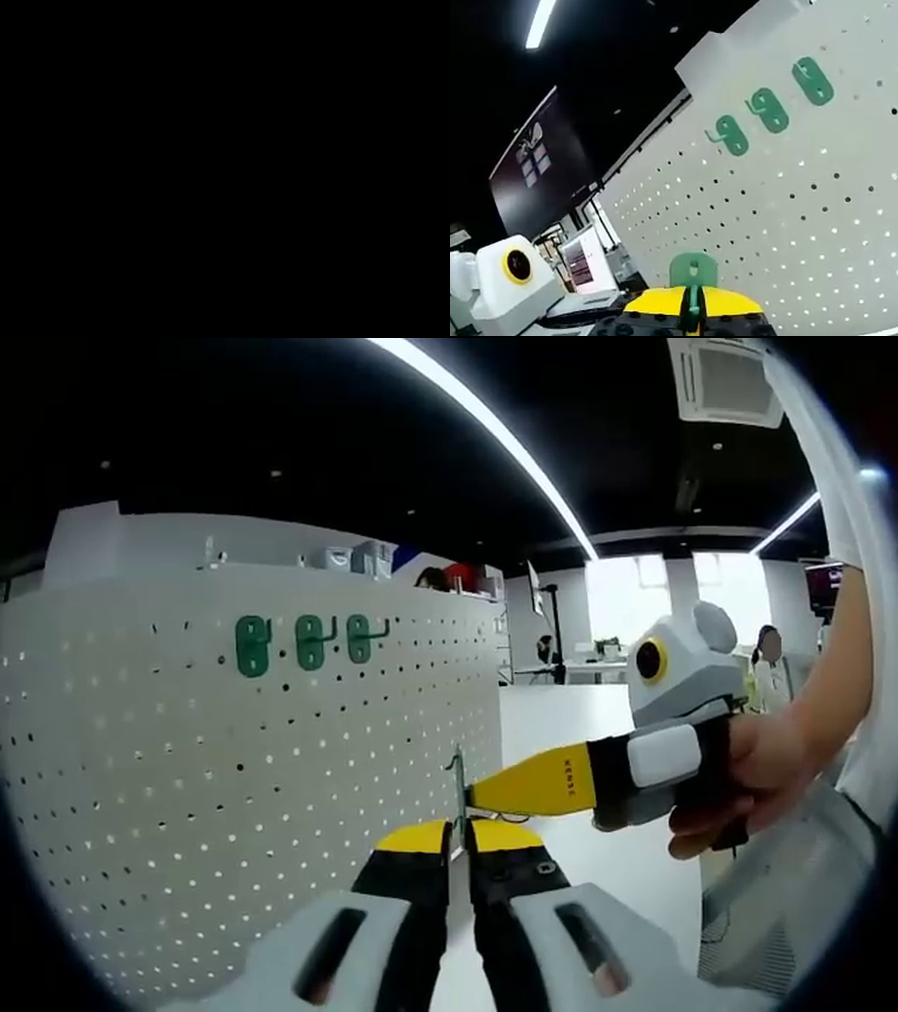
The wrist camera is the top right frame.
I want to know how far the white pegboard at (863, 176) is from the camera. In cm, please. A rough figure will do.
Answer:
17 cm
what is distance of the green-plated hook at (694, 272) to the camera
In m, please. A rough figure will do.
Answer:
0.12 m
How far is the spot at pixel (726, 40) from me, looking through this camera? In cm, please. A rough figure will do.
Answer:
267 cm
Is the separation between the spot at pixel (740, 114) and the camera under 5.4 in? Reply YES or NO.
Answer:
NO
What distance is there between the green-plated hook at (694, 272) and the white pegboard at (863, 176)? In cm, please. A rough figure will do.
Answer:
17 cm
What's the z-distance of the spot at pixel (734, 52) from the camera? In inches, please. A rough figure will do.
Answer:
104 in
